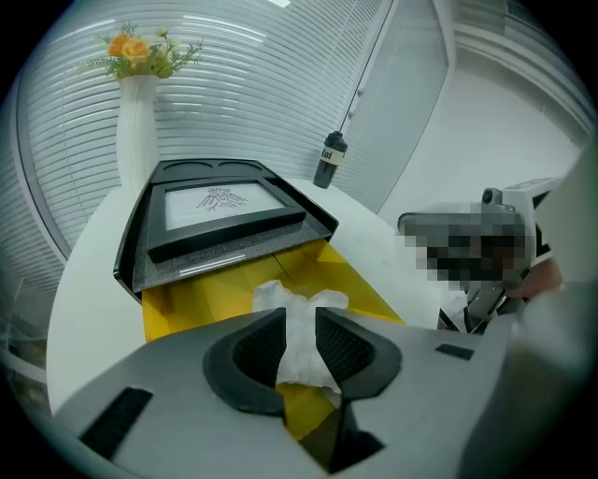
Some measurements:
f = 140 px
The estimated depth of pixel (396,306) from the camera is 19.1cm.
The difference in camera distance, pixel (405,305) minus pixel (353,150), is -40.8cm.
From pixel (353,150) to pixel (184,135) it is 68.4cm.
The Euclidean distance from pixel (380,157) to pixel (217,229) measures 103.4cm.
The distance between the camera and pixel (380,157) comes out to 76.9cm.
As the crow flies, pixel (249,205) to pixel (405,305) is 28.4cm.
